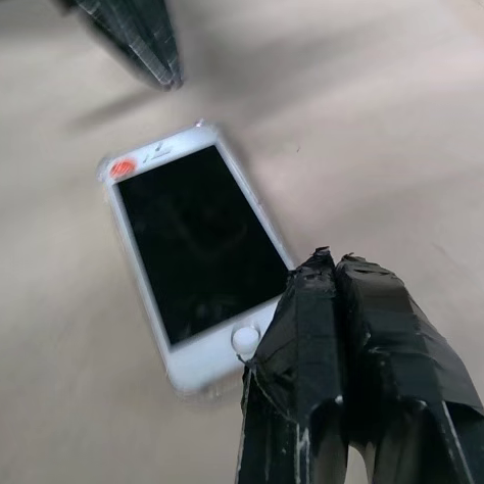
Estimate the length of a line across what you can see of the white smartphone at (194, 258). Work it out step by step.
Physical span ≈ 5.7 cm
Endpoints: (137, 279), (273, 230)
Span in the image = √((273 - 137)² + (279 - 230)²) = 145 px
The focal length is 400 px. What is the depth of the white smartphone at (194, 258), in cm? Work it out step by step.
Depth = focal length · physical span / span in the image = 400 · 5.7 / 145 = 15.7 cm
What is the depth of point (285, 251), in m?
0.16
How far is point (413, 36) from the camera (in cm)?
23.4
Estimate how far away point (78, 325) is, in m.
0.15
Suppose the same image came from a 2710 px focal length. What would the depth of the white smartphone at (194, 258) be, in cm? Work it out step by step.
Depth = focal length · physical span / span in the image = 2710 · 5.7 / 145 = 106.5 cm
